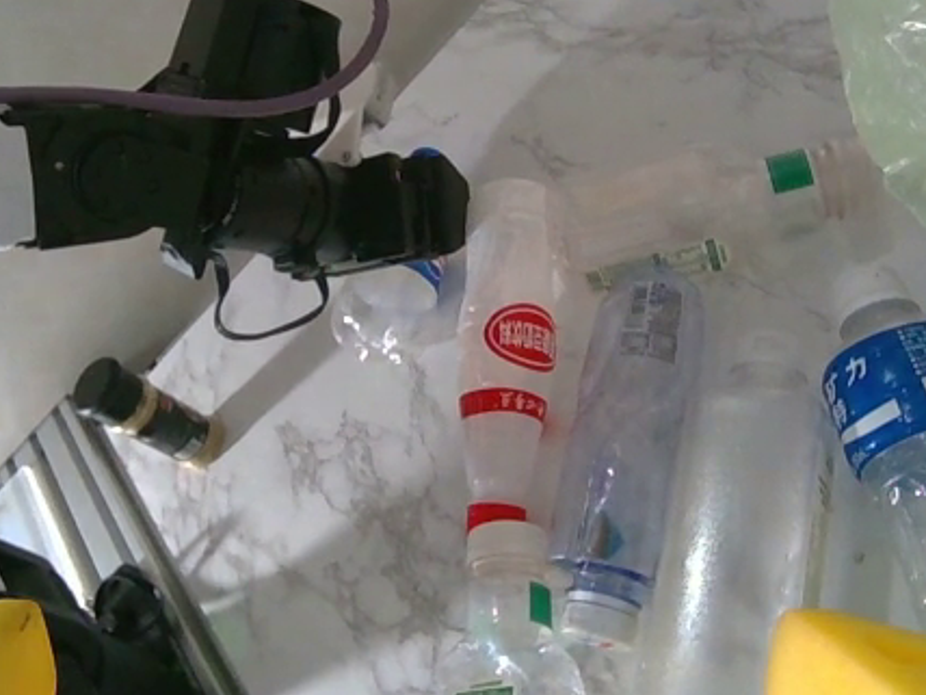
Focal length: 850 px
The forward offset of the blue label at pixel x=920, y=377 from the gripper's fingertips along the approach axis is 8.4 inches.
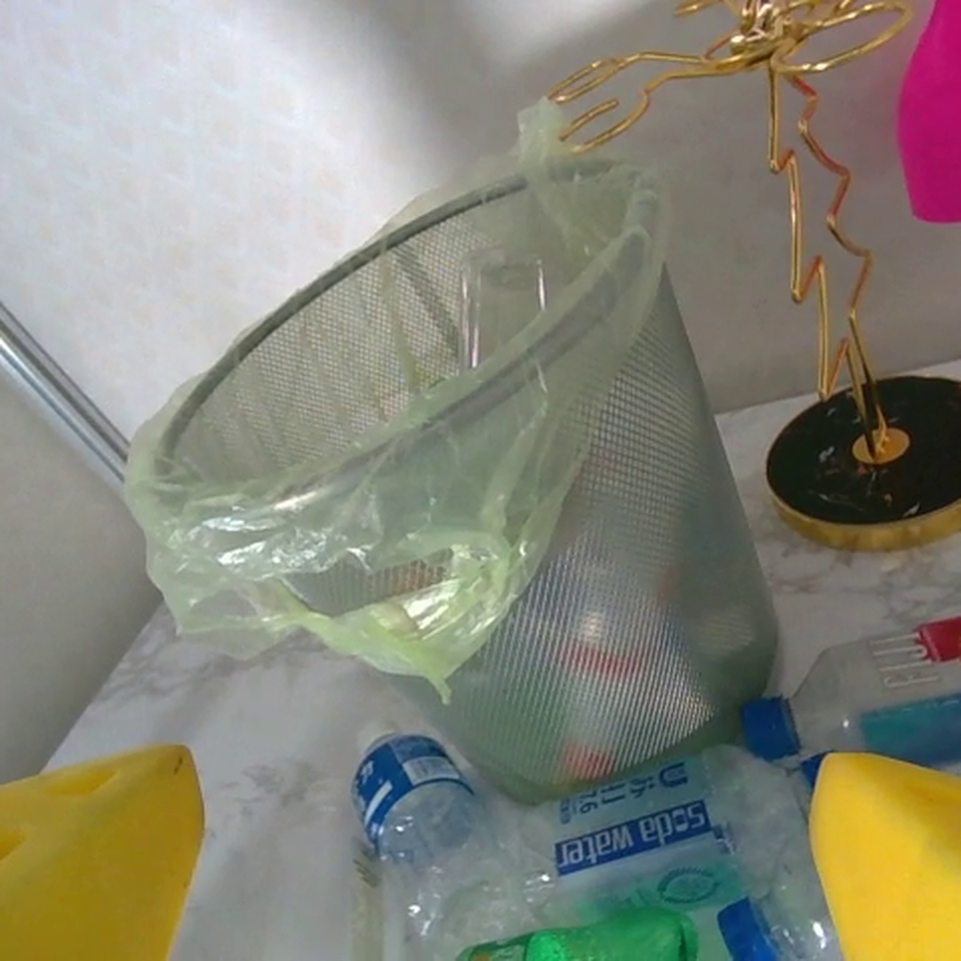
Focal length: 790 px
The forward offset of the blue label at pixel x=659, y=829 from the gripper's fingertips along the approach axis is 7.6 inches.
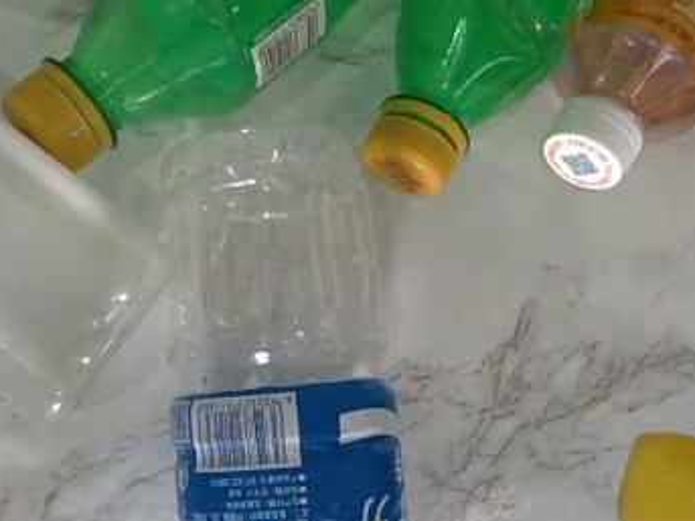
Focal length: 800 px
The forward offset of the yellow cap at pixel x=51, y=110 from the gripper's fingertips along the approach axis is 5.4 inches.
